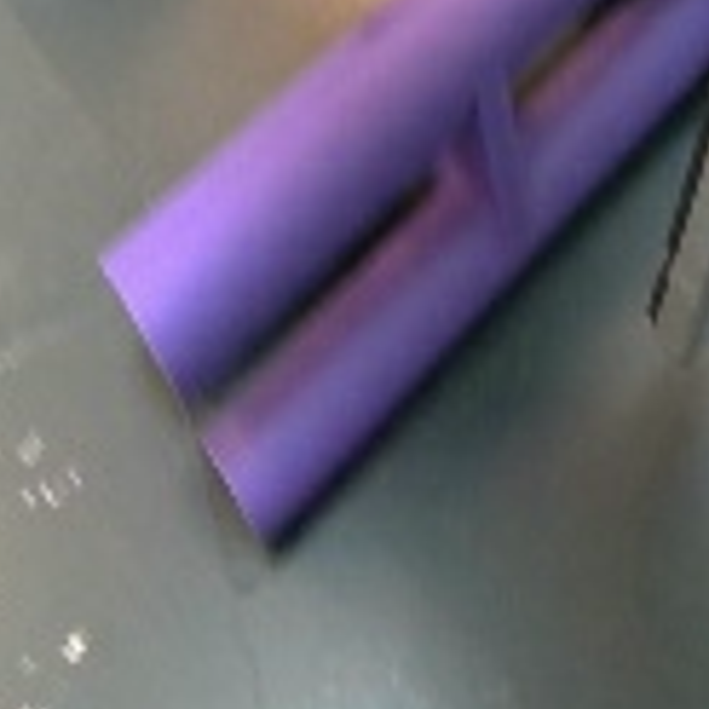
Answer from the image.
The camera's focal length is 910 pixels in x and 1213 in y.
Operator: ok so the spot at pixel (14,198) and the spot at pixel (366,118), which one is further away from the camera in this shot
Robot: The spot at pixel (14,198).
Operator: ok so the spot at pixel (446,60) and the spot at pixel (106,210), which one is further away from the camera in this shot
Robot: The spot at pixel (106,210).
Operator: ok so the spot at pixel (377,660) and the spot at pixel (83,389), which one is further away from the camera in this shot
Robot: The spot at pixel (83,389).
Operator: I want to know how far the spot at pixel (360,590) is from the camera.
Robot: ~13.6 cm.
